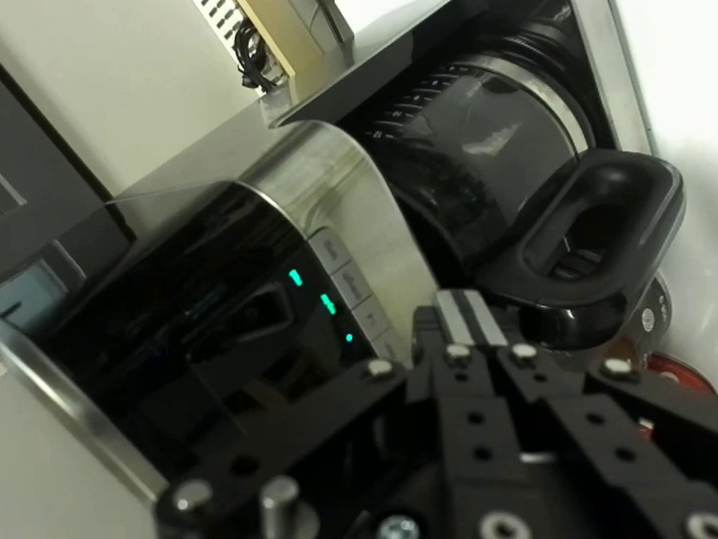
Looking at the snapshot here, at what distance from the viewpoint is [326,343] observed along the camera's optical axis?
7.60 inches

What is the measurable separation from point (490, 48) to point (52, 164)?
14.06 inches

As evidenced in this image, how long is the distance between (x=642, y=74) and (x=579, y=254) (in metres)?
0.126

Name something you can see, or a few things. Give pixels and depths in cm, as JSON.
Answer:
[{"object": "carafe handle", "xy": [581, 248], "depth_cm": 29.6}, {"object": "dark carafe", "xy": [500, 126], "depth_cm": 29.6}]

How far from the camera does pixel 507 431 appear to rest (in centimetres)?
9.5

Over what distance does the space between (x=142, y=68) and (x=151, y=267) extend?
15.93 inches

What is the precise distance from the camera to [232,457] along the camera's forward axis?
0.094 m

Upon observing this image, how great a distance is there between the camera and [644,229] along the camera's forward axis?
26.1 cm

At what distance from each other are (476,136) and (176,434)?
214 millimetres

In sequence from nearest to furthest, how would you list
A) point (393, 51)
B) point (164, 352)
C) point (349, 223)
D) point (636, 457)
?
point (636, 457) < point (164, 352) < point (349, 223) < point (393, 51)

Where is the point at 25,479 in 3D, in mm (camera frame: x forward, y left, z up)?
(429, 261, -164)

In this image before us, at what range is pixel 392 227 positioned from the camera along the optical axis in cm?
21.2

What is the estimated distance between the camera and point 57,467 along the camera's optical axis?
17.35 inches

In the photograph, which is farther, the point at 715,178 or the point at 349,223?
the point at 715,178

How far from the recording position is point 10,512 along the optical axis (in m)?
0.425

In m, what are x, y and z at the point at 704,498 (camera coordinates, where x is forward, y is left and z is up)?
(0.077, -0.049, -0.032)

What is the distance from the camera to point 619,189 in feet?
0.960

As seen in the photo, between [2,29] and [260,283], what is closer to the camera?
[260,283]
